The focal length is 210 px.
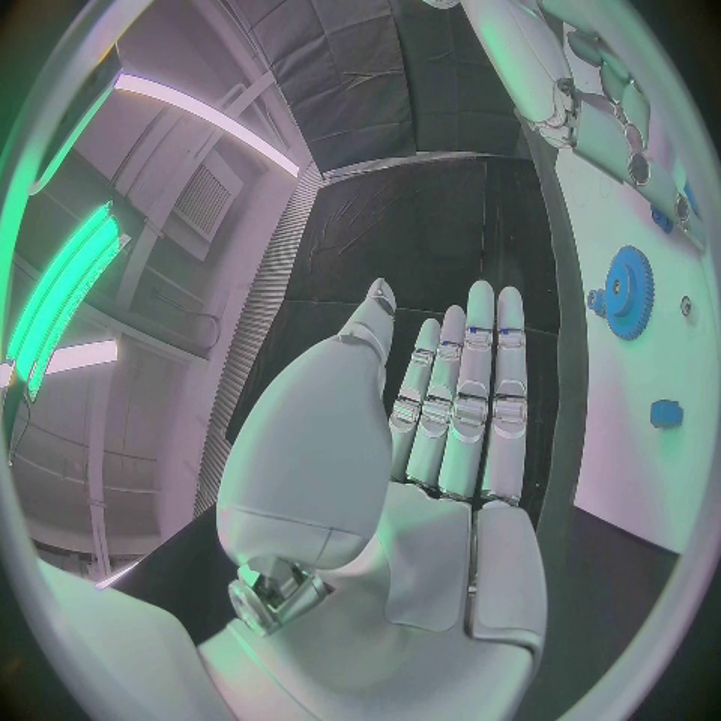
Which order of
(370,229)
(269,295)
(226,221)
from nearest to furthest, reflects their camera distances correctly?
(370,229) < (269,295) < (226,221)

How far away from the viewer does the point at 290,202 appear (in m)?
1.414

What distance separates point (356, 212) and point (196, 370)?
4.842ft

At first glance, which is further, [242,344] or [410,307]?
[242,344]

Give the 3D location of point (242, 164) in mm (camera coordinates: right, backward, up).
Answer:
(-1225, -1469, 1629)

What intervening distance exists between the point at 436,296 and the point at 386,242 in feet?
1.111

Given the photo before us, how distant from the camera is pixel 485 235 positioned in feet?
2.269

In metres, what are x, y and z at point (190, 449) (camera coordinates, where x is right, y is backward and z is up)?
(-1.286, -1.134, -0.509)

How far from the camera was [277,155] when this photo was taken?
4.303 feet

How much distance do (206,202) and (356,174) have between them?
1343mm

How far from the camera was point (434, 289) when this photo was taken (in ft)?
2.413

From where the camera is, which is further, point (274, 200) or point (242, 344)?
point (274, 200)

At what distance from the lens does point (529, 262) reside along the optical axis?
23.44 inches

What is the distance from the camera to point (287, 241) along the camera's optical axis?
1.249 m

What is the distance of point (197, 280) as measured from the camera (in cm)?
134.4

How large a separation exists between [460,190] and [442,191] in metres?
0.091

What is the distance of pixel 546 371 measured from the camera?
0.524m

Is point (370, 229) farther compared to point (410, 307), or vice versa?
point (370, 229)

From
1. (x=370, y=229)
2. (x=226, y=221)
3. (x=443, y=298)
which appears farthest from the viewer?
(x=226, y=221)

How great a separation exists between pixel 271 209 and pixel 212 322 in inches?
36.56

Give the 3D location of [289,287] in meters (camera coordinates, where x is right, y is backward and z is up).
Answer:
(-0.429, -1.102, 0.357)

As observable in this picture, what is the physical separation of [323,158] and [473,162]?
0.941 meters

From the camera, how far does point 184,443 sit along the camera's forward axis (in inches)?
45.29
